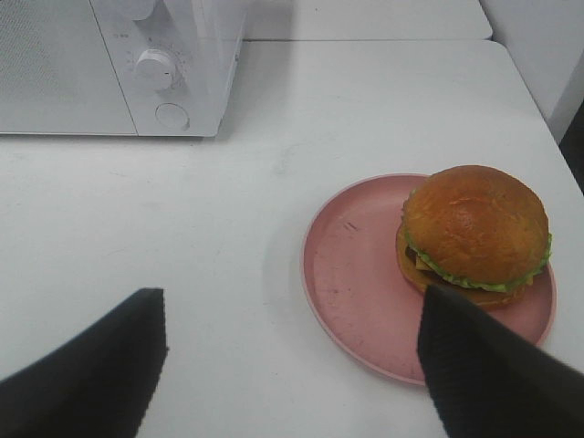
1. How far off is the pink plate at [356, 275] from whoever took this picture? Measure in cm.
41.3
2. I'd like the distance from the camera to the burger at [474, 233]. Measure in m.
0.328
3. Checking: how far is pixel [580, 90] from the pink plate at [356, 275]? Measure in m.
0.364
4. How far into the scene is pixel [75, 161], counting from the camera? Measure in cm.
53.0
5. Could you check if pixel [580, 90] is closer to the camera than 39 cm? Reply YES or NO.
NO.
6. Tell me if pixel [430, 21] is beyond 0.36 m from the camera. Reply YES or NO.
YES.
